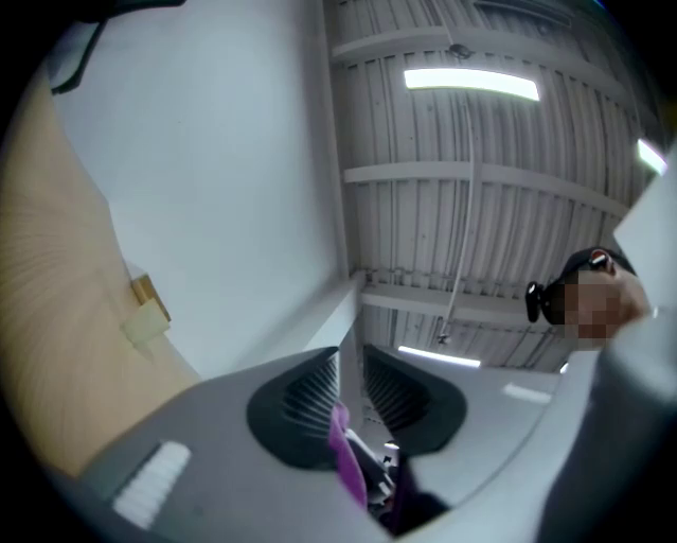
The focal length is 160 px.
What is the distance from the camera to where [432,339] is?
90.26 inches

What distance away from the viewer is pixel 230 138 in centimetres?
69.7

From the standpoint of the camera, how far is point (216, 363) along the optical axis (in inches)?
31.61

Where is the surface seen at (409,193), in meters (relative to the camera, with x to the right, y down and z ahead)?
(0.802, -0.891, 1.616)

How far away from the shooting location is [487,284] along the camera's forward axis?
156.4 centimetres

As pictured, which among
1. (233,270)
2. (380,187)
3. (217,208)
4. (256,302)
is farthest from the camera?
(380,187)

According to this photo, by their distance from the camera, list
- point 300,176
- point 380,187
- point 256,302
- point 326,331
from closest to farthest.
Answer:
point 256,302 < point 300,176 < point 326,331 < point 380,187

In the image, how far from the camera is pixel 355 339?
8.694 feet

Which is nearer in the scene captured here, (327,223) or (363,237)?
(327,223)

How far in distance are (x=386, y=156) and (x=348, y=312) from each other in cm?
188.1

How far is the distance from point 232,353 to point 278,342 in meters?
0.413

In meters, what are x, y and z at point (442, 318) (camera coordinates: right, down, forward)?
(1.536, 0.710, 2.068)

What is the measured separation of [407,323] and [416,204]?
1.813 m

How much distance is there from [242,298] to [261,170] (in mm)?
878

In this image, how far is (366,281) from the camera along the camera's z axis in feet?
7.777

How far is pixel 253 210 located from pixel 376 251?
1.597 m

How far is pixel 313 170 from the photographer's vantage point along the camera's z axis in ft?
4.499

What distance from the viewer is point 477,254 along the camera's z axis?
1.509 meters

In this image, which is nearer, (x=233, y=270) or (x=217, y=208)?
(x=217, y=208)

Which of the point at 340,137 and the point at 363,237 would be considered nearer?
the point at 340,137

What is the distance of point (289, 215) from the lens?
1.237 meters

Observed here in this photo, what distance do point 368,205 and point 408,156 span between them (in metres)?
0.743

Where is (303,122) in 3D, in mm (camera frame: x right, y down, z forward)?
(-334, -1354, 1128)
